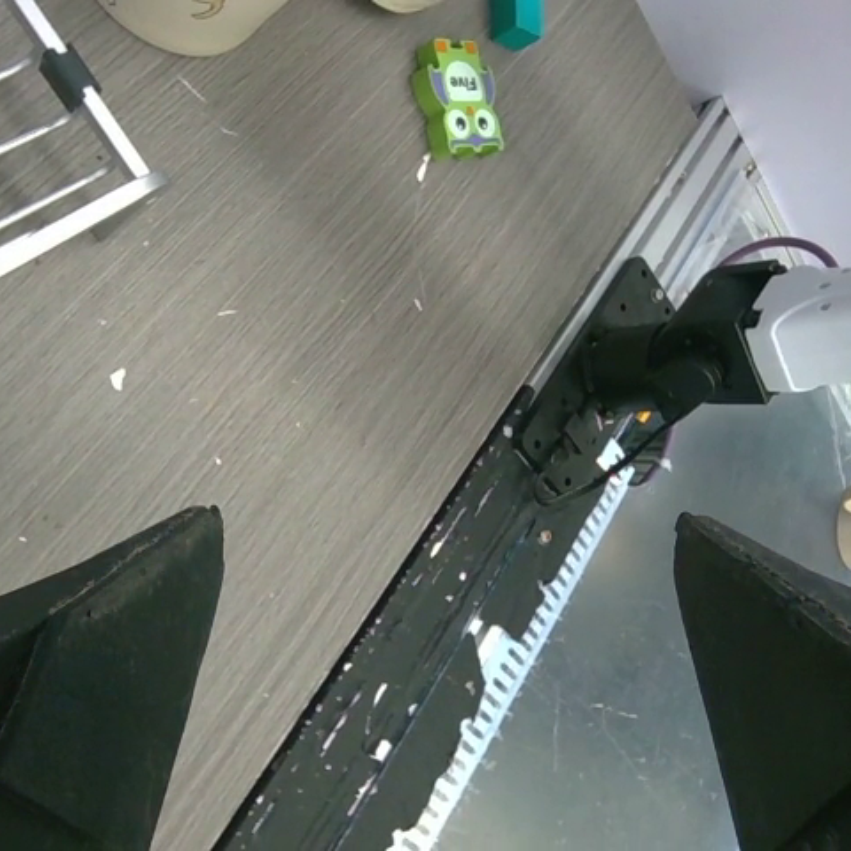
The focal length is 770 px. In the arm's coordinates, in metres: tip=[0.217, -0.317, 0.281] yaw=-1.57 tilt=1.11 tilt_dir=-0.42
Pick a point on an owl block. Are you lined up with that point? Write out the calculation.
Owl block: pixel (451, 78)
Spot straight below the gripper: (92, 508)
Offset right in the image ≈ 0.189 m
Offset up in the image ≈ 0.264 m
Image right, in the arm's axes = (cos(yaw), sin(yaw)) = (cos(-1.57), sin(-1.57)) = (0.001, -1.000)
Image up, in the arm's axes = (-sin(yaw), cos(yaw)) = (1.000, 0.001)
Move = offset right · image right + offset up · image up = 0.189 · (0.001, -1.000) + 0.264 · (1.000, 0.001) = (0.264, -0.189) m
Goal = tip + move = (0.217, -0.317) + (0.264, -0.189) = (0.481, -0.506) m
Length of the move = √(0.264² + (-0.189)²) = 0.325 m
Lined up (within 0.02 m)? 0.325 ≥ 0.02, so no
